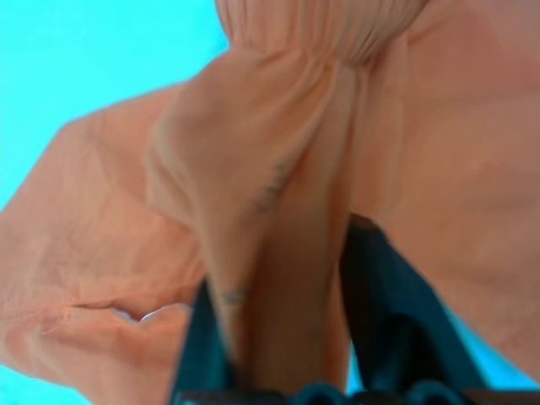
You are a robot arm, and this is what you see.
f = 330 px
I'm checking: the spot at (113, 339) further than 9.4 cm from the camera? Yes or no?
Yes
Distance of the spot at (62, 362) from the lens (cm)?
14.0 cm
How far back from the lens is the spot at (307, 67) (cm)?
8.0 cm
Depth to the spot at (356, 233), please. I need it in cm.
7.2 cm
